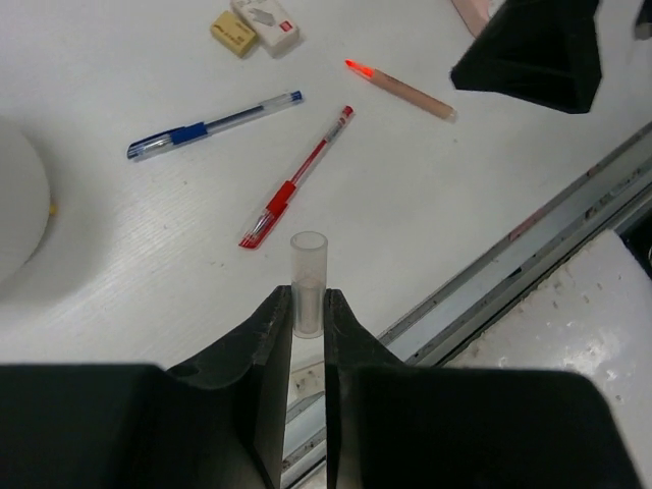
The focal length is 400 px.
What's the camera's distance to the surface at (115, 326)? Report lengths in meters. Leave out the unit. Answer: 0.303
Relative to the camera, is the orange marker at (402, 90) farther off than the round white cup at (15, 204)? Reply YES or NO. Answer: YES.
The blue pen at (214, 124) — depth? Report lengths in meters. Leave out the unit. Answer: 0.322
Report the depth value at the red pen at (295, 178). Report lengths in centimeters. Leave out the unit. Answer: 32.5
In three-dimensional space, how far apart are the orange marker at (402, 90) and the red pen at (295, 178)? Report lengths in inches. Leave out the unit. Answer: 4.8
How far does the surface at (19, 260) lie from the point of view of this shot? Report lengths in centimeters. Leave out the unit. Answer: 27.3
